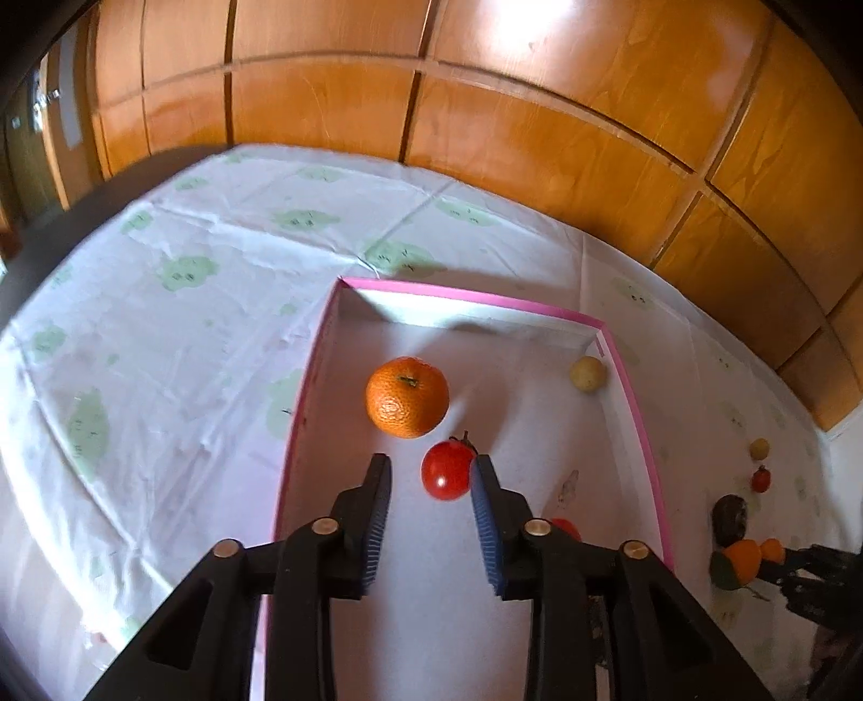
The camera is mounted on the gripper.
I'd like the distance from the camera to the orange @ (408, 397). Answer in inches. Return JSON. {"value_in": 5.6}
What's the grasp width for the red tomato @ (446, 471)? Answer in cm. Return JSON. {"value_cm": 2.6}
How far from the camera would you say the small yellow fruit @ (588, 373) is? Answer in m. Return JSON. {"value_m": 0.195}
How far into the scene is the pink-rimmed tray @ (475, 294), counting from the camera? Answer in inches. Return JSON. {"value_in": 8.0}
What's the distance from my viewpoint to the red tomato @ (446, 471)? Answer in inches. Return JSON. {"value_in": 5.1}
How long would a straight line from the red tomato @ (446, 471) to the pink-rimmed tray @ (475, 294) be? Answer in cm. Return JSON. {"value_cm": 11.8}
